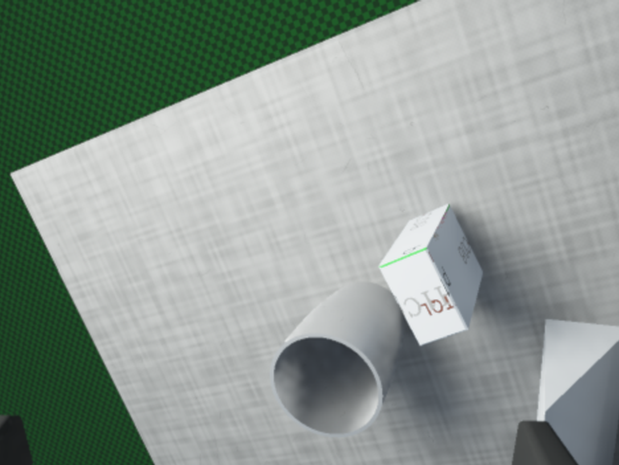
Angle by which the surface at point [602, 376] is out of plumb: 26 degrees
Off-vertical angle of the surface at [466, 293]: 0 degrees
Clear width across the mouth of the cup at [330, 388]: 1.8 in
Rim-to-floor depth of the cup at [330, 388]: 2.4 in
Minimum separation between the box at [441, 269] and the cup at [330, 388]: 0.8 in
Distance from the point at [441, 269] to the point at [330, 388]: 3.7 in
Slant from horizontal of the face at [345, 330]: 90 degrees
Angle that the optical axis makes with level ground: 62 degrees
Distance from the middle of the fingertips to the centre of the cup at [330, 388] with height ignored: 3.0 in
